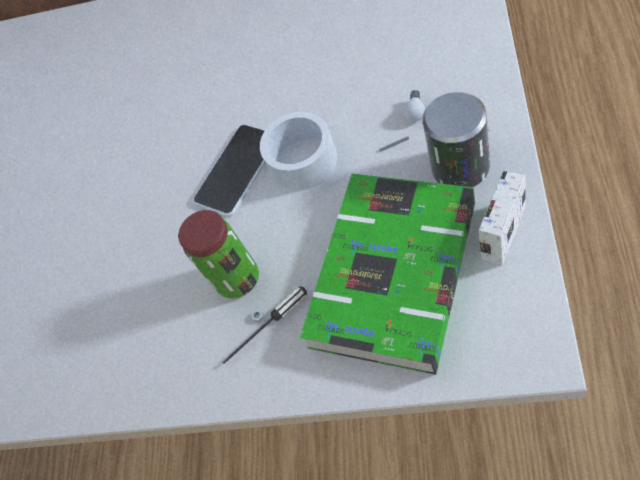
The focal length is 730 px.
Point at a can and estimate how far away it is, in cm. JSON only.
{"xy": [457, 139], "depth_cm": 82.9}
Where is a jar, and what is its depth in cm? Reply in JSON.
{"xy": [218, 253], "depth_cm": 82.9}
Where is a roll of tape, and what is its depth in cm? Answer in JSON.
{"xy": [290, 134], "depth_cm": 100.9}
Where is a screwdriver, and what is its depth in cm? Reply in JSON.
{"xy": [277, 313], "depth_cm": 88.3}
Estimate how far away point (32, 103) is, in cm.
119.2
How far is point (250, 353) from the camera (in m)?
0.881
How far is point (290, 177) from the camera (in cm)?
95.6
